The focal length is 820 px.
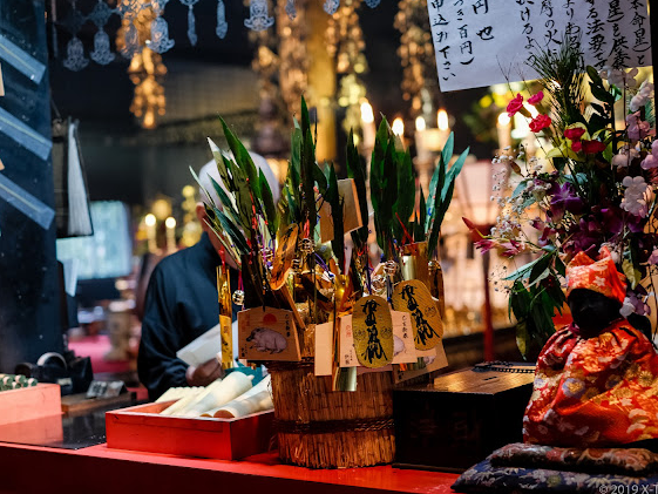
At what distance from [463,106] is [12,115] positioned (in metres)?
2.16

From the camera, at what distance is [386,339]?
1522 mm

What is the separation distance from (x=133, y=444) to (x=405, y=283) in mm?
784

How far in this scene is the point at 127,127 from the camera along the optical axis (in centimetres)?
369

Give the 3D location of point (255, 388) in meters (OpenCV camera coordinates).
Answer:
(-0.18, 0.34, 1.94)

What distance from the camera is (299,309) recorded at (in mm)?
1623

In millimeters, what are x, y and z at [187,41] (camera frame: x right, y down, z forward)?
(-633, -915, 3637)

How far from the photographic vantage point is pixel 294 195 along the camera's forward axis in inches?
64.1

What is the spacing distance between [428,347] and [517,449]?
28 cm

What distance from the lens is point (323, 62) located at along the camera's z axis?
4.02 metres

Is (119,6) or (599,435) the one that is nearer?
(599,435)

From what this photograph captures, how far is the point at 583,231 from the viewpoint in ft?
5.01

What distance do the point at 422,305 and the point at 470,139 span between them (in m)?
2.71

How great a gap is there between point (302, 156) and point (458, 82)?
1.59ft

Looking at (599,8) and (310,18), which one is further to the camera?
(310,18)

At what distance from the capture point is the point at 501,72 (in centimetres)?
182

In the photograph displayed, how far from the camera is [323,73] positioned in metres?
4.04

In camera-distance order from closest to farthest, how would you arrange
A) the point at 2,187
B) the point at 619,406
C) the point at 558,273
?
1. the point at 619,406
2. the point at 558,273
3. the point at 2,187

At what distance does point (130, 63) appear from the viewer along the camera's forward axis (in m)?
3.69

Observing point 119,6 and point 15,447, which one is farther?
point 119,6

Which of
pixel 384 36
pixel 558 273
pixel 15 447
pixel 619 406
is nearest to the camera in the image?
pixel 619 406

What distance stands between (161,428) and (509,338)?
3.08 m

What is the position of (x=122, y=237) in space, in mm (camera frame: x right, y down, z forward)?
(-937, -43, 3697)
